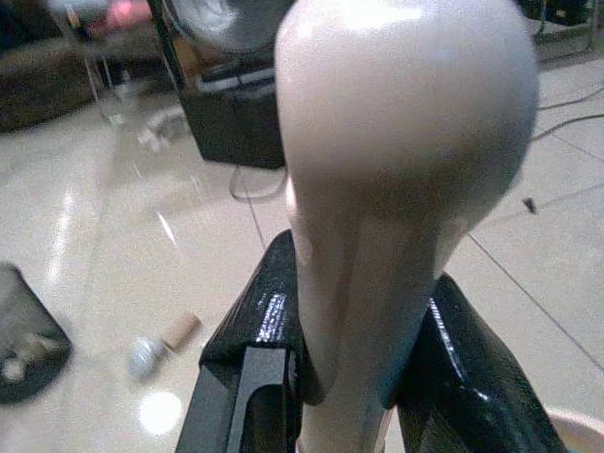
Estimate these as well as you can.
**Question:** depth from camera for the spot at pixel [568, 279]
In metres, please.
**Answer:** Approximately 0.88 metres

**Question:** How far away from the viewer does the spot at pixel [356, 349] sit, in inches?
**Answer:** Approximately 2 inches

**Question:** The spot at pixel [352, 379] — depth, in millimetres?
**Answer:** Approximately 64 millimetres

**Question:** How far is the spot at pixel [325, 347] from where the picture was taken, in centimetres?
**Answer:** Approximately 6 centimetres

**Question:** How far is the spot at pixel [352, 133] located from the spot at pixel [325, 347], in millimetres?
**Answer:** Approximately 31 millimetres

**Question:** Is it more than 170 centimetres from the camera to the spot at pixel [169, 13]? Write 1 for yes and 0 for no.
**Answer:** 0

